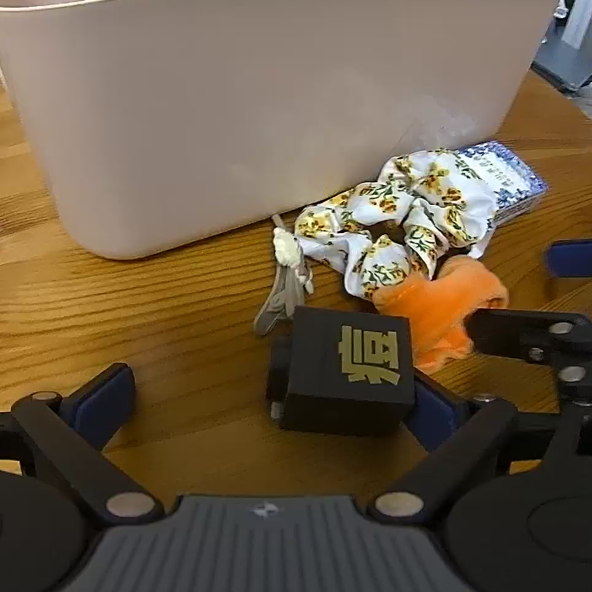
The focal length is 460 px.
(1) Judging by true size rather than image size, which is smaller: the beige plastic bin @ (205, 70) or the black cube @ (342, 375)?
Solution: black cube
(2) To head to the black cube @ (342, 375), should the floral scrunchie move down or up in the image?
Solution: down
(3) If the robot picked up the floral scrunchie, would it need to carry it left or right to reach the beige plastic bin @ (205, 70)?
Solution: left
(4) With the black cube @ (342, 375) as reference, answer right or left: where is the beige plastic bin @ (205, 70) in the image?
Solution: left
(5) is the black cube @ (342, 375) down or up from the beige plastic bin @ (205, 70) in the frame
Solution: down
